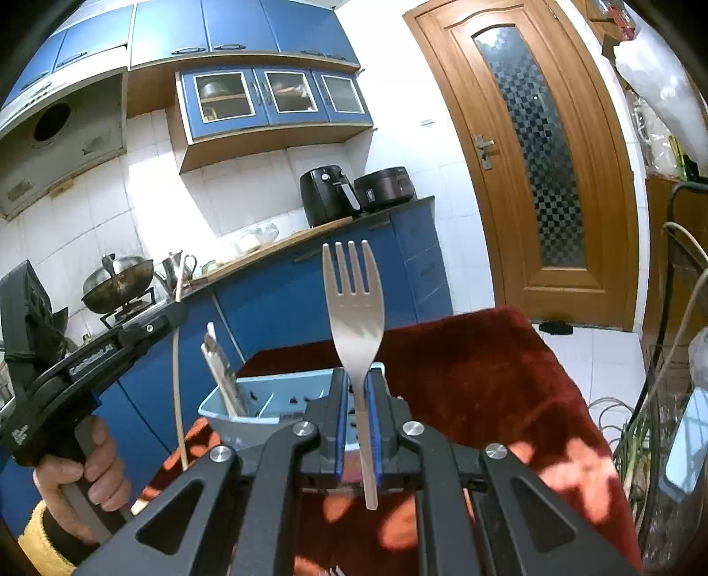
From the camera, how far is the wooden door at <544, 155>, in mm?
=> Approximately 874 millimetres.
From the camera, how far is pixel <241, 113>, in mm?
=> Approximately 847 millimetres.
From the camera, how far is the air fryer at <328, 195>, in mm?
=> Approximately 1181 millimetres.
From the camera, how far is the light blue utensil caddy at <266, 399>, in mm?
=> Approximately 273 millimetres.
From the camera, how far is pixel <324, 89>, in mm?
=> Approximately 1105 millimetres.
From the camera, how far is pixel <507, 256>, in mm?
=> Approximately 1253 millimetres.
